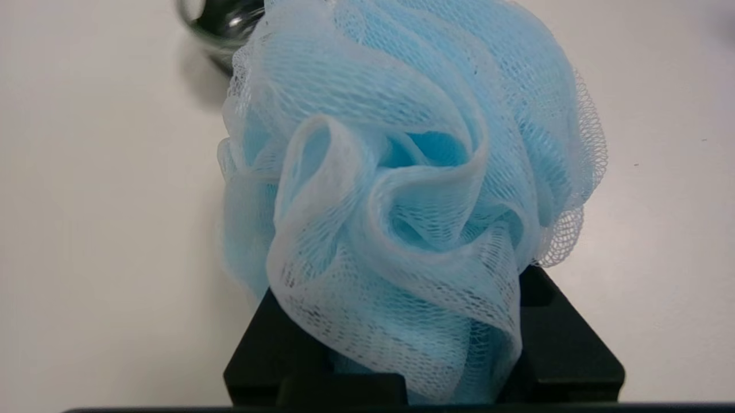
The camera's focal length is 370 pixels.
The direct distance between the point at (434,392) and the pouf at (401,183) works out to 4.4 cm.
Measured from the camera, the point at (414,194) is 7.8 cm away.
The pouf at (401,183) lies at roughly 7.7 cm from the camera.
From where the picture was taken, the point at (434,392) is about 7.8 cm away.
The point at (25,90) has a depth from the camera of 24.9 cm.
